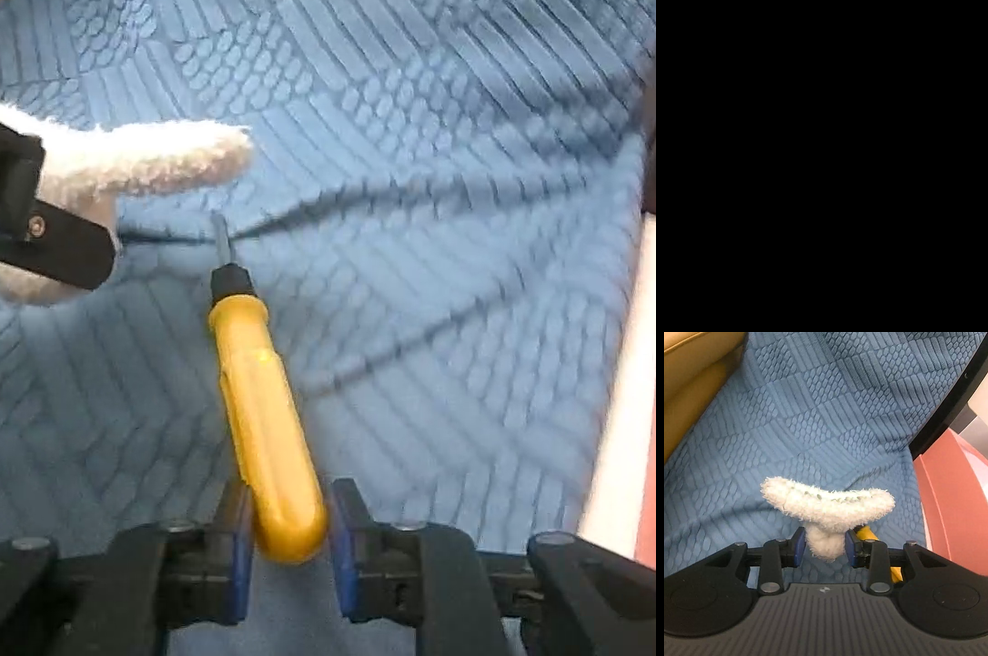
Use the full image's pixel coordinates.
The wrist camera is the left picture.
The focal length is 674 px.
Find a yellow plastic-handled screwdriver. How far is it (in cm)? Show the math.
Pixel: (270, 410)
Opposite edges: (222, 397), (287, 381)
Apparent size = sqrt((287 - 222)^2 + (397 - 381)^2) = 67 px
Physical size ≈ 1.6 cm
Distance from the camera = focal length * physical size / apparent size = 674 * 1.6 / 67 = 16.1 cm
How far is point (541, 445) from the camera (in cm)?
21.2
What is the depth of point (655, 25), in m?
0.261
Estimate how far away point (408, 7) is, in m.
0.316
